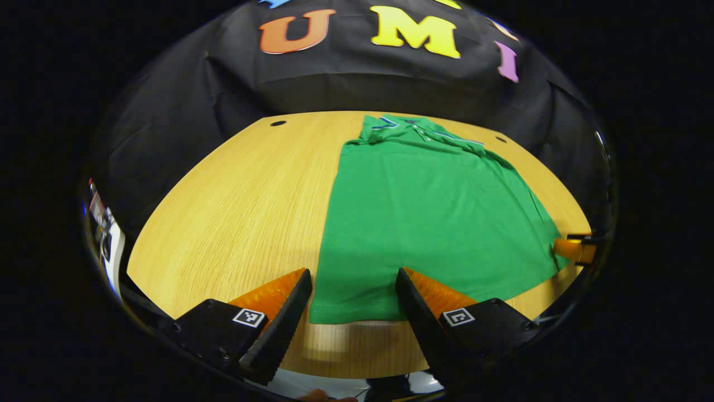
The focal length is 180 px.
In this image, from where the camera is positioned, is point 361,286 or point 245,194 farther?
point 245,194

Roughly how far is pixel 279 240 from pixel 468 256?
198 mm

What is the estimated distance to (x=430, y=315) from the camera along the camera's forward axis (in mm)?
75

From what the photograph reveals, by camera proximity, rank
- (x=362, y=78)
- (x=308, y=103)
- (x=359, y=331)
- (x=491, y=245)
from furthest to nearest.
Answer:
(x=308, y=103), (x=362, y=78), (x=491, y=245), (x=359, y=331)

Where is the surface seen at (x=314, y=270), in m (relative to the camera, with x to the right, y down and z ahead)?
(-0.038, 0.066, 0.147)

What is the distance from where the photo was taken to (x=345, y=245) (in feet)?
0.547

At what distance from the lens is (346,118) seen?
1.661 ft

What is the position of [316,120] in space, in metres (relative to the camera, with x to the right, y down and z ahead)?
(-0.124, -0.299, 0.491)

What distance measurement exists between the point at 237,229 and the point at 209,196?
0.394 ft

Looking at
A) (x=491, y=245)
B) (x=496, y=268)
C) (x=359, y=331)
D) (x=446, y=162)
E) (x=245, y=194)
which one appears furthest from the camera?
(x=446, y=162)

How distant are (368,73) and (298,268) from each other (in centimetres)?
67.5

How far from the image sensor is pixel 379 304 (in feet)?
0.412

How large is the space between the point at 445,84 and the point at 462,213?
629mm

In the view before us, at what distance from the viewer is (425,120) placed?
0.470 meters

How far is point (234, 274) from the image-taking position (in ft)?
0.439

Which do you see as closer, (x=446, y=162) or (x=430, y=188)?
(x=430, y=188)

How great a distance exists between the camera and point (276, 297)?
0.092 m

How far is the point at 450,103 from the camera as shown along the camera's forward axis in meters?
0.528

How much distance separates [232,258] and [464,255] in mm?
242

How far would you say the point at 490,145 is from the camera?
1.335ft

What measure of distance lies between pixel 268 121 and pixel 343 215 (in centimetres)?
56.8

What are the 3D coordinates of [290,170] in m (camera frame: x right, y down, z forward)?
(-0.104, -0.064, 0.266)
